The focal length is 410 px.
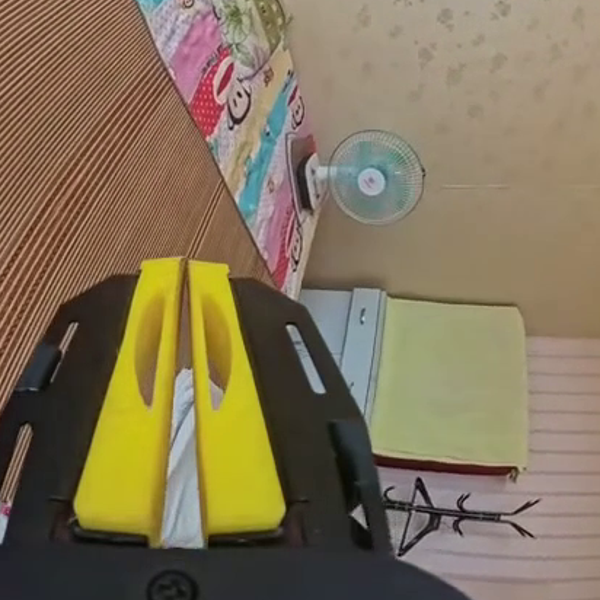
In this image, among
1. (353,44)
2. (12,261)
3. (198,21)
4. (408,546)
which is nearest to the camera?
(12,261)

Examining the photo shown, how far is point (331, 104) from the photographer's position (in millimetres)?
1867

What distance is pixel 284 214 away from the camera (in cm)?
169.8

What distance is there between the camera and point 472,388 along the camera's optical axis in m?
2.71

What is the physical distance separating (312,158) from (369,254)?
1.00 metres

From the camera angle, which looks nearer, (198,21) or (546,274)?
(198,21)

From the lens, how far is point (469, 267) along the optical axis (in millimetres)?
2676

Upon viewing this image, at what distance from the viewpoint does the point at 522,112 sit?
5.588ft

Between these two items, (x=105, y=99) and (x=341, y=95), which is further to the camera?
(x=341, y=95)

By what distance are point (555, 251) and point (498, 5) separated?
5.046ft

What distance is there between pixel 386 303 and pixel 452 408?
88.1 centimetres

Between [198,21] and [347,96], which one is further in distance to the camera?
[347,96]

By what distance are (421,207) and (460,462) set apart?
160.2 cm

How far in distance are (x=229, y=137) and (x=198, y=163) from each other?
0.718 ft

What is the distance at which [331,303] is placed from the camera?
3064mm

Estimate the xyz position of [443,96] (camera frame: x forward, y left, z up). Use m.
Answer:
(1.737, -0.706, 0.907)

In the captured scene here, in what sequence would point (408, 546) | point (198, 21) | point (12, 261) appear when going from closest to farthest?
point (12, 261) → point (198, 21) → point (408, 546)

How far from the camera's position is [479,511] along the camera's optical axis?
8.422 ft

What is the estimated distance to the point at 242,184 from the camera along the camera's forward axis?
1300mm

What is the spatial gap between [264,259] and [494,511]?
8.026 feet

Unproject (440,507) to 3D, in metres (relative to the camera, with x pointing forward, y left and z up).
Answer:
(2.631, -1.036, -1.415)

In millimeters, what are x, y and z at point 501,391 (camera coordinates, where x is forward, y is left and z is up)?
(2668, -1402, -615)

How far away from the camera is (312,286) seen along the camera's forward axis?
3.15m
